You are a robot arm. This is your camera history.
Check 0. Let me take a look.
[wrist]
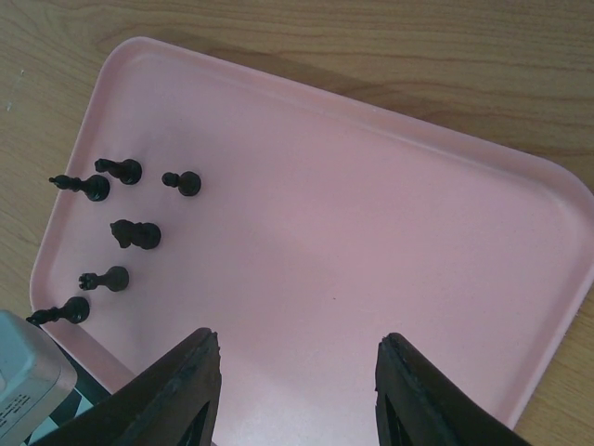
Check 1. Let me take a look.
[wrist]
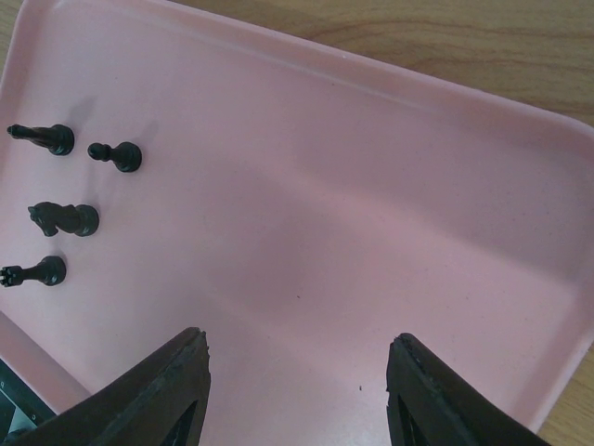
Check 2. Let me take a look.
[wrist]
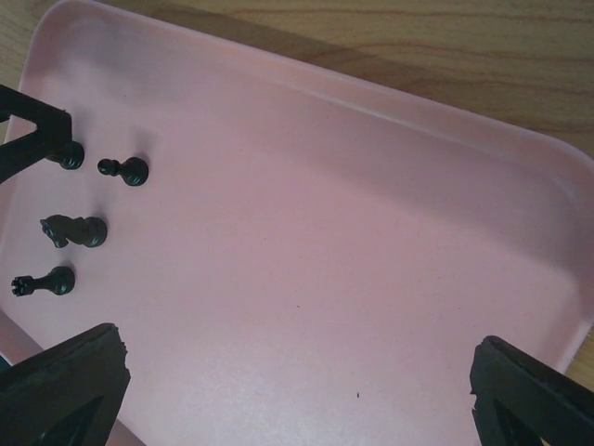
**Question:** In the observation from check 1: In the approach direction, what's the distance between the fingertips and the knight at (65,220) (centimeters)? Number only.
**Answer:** 9.4

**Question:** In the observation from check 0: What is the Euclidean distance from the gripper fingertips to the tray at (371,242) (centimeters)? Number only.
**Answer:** 9.8

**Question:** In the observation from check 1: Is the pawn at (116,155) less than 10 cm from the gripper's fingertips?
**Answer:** No.

